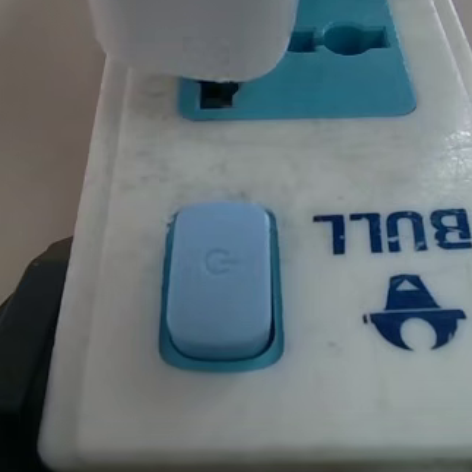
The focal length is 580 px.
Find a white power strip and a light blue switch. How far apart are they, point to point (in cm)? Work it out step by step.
White power strip: at (367, 427), depth ~ 5.6 cm
Light blue switch: at (218, 291), depth ~ 6.2 cm
Difference across the image ~ 1.9 cm
Depth difference = 6.2 - 5.6 = 0.6 cm
Straight-line distance = sqrt(difference across the image**2 + depth difference**2) = sqrt(1.9**2 + 0.6**2) = 2.0 cm
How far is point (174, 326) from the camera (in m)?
0.060
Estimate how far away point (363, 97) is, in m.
0.080
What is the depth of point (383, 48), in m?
0.085
